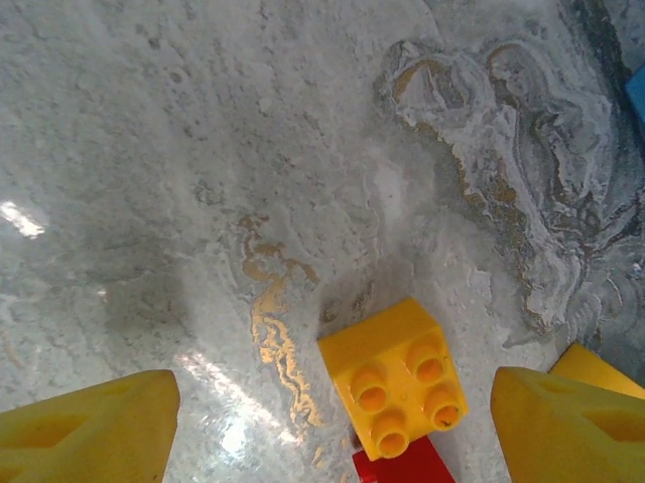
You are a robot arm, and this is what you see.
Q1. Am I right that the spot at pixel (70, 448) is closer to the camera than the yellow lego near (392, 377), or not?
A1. yes

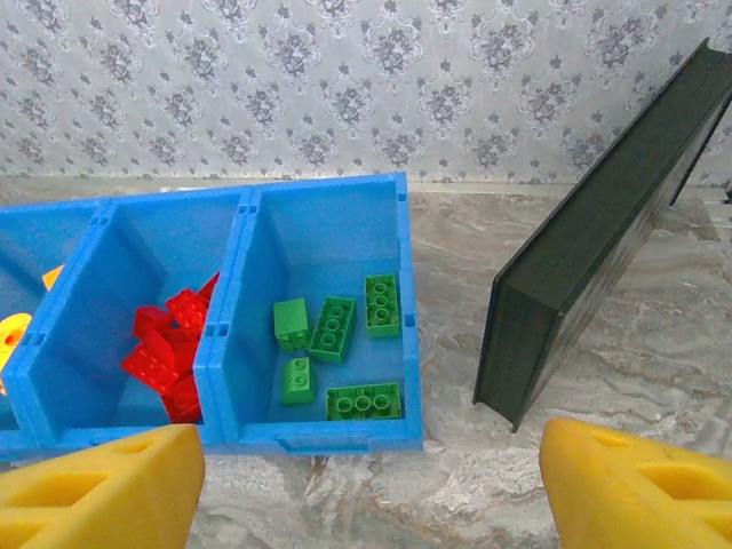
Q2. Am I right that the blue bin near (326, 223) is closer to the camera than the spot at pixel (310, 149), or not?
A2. yes

